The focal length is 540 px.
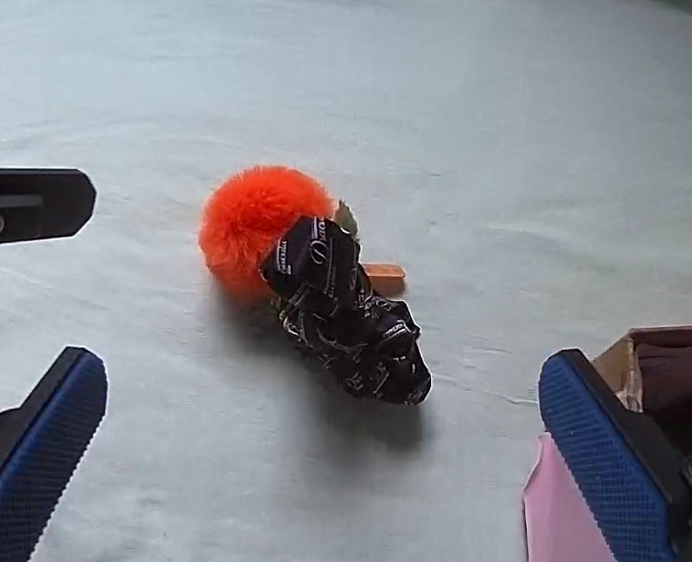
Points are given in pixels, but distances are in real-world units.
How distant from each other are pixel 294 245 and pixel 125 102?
0.247 metres

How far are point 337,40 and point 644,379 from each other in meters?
0.327

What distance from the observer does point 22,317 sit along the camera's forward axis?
0.287m

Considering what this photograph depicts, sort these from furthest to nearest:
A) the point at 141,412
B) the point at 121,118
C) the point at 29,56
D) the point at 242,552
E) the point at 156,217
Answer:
the point at 29,56, the point at 121,118, the point at 156,217, the point at 141,412, the point at 242,552

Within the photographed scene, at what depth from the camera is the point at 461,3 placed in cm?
41.7

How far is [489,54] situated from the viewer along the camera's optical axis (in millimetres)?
391

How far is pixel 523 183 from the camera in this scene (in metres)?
0.340

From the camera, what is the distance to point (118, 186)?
0.330 meters

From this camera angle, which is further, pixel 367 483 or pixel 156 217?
pixel 156 217

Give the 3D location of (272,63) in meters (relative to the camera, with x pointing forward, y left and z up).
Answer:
(0.382, 0.055, 0.165)

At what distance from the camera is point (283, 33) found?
15.60 inches

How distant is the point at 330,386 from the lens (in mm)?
283

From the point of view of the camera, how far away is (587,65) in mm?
391

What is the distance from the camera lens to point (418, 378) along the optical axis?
25.9cm

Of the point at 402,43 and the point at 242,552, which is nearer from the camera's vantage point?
the point at 242,552

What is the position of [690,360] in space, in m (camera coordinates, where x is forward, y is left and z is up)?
(0.207, -0.157, -0.041)

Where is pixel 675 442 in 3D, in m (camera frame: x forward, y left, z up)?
(0.250, -0.183, -0.096)

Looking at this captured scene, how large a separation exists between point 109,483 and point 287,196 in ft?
0.593

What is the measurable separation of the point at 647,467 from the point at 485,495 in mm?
201

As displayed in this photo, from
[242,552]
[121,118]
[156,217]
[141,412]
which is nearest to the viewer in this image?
[242,552]

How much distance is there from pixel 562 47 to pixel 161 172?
339 millimetres

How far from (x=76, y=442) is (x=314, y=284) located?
0.118 m

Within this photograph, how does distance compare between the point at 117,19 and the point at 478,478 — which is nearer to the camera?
the point at 478,478
